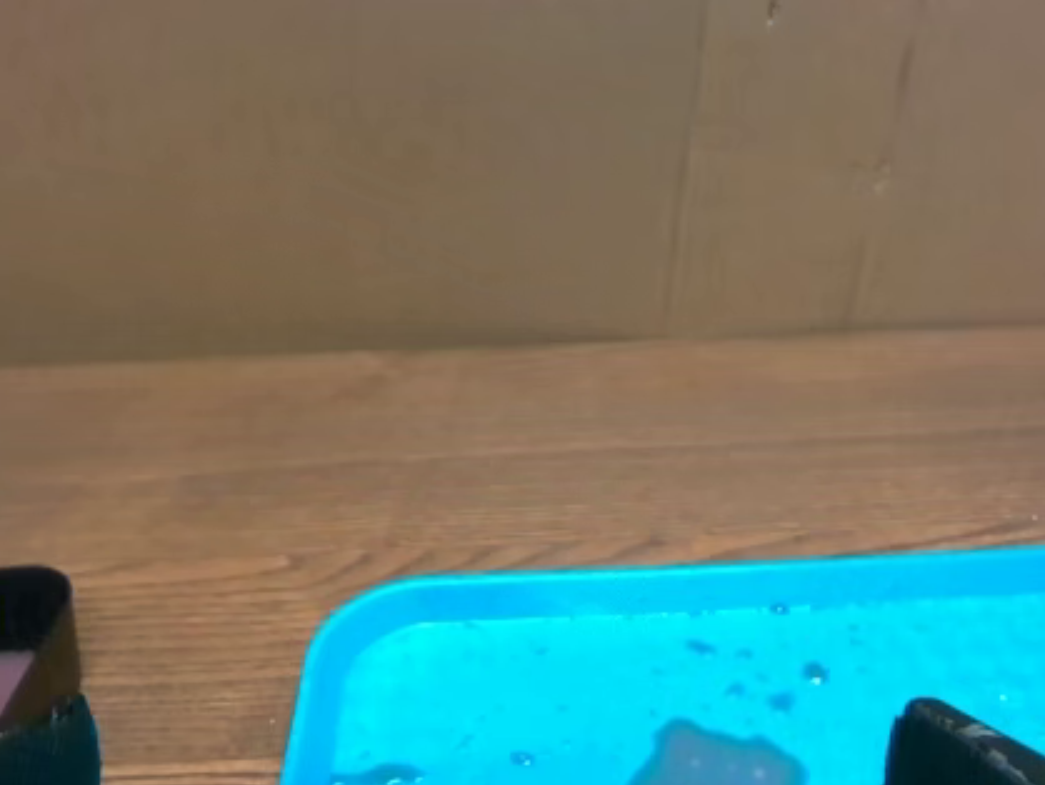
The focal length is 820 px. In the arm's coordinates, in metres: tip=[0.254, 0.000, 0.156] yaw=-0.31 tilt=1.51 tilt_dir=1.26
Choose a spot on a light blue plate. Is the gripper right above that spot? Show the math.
Light blue plate: pixel (498, 683)
Spot straight below the gripper: below the picture
Gap right in the picture ~ 0.001 m
Gap up in the picture ~ 0.164 m
Picture right, in the arm's axes = (cos(yaw), sin(yaw)) = (cos(-0.31), sin(-0.31)) = (0.952, -0.305)
Picture up, in the arm's axes = (-sin(yaw), cos(yaw)) = (0.305, 0.952)
Move = gap right * picture right + gap up * picture up = 0.001 * (0.952, -0.305) + 0.164 * (0.305, 0.952) = (0.051, 0.156) m
Goal = tip + move = (0.254, 0.000) + (0.051, 0.156) = (0.305, 0.156) m
Distance to move = sqrt(0.051**2 + 0.156**2) = 0.164 m
Lined up (within 0.02 m)? 0.164 >= 0.02, so no
